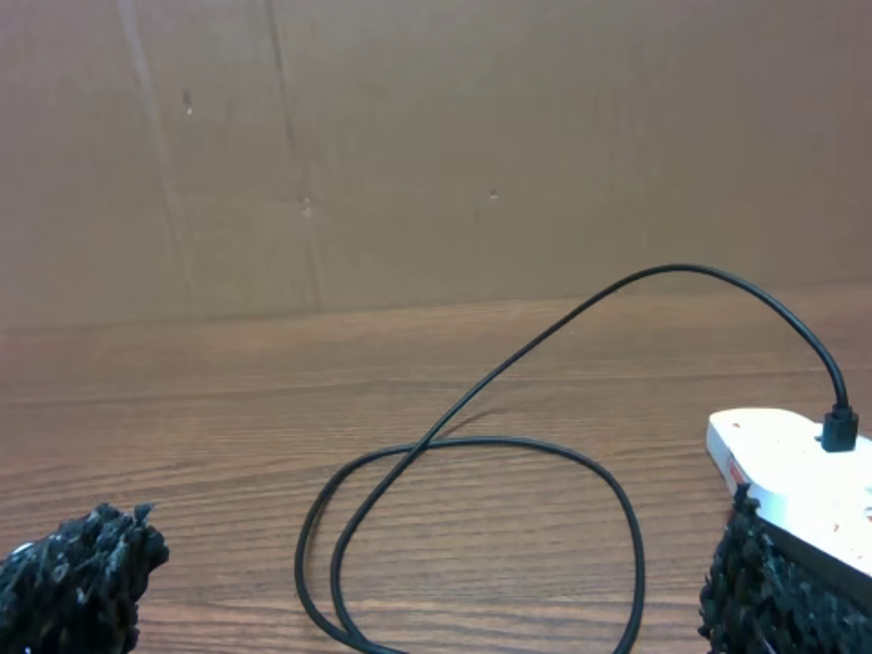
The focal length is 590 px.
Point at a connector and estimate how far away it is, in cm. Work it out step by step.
Location: (842, 420)
Endpoints: (839, 406), (839, 451)
Size in the image = 451 - 406 = 45 px
Real size ~ 2.3 cm
Distance from the camera = focal length * real size / size in the image = 590 * 2.3 / 45 = 30.2 cm
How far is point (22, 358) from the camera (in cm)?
61.5
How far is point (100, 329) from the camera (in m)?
0.67
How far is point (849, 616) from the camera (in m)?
0.07
